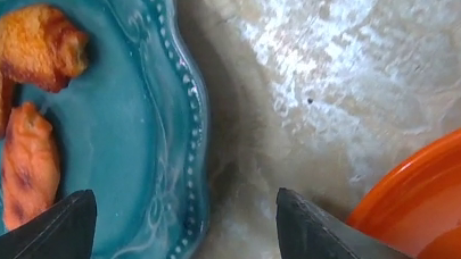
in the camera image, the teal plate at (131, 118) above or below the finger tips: Above.
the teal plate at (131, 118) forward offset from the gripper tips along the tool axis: 0.048 m.
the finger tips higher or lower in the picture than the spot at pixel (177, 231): Higher.
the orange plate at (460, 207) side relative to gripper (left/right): Right.
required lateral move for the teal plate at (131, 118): Left.
